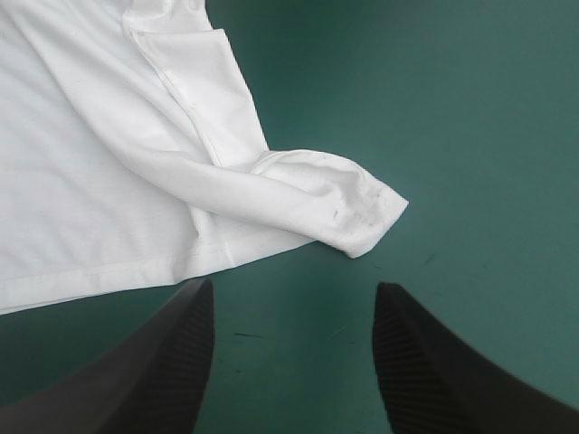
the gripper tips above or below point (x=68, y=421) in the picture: above
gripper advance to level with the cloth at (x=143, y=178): 22.1 cm
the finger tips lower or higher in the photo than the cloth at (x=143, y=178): lower
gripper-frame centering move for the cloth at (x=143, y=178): 11.3 cm left and 3.5 cm down
